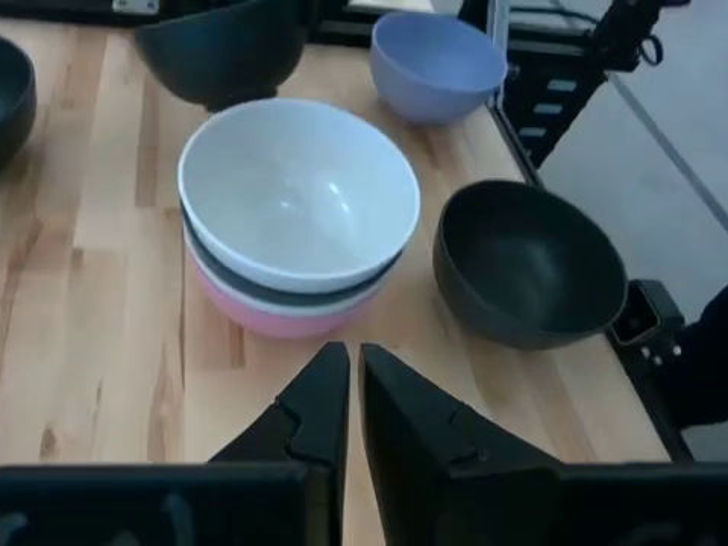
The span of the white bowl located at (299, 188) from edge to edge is 14.7 cm.
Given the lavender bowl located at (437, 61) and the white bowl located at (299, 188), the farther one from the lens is the lavender bowl.
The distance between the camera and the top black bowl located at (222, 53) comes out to 35.0 cm.
